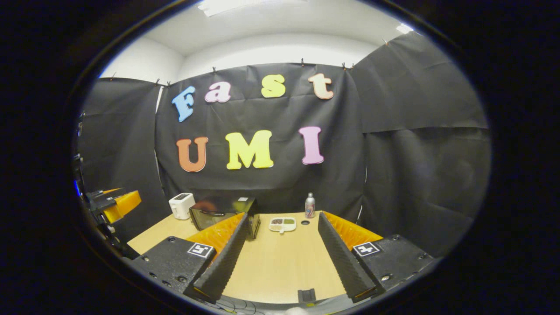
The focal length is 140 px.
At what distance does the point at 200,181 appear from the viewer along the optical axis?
3.245ft

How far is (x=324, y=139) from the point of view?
99.1 centimetres

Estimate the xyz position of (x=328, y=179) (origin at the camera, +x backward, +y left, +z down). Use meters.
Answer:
(-1.006, -0.355, 0.161)

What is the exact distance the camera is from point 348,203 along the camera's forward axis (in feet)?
3.277

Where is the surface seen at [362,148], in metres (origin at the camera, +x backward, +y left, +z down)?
(-0.983, -0.648, -0.109)

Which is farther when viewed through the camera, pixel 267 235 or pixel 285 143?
pixel 285 143

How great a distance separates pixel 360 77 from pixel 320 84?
0.396m

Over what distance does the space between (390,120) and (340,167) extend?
0.555 metres

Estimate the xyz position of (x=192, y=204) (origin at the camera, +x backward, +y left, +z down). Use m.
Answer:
(-0.821, 0.653, 0.359)

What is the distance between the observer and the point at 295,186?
1.012 meters

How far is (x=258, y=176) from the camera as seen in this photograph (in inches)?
39.91

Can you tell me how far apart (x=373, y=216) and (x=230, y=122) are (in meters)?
1.395

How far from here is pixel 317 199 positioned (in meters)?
1.006

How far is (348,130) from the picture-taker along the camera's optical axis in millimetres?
992

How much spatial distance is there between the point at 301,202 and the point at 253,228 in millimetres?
492

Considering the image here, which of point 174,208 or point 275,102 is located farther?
point 275,102

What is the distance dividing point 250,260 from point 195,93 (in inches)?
58.48

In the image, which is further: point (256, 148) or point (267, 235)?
point (256, 148)

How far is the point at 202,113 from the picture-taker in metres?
0.981

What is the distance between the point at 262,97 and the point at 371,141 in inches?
37.58

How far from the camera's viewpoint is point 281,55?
1.033 meters
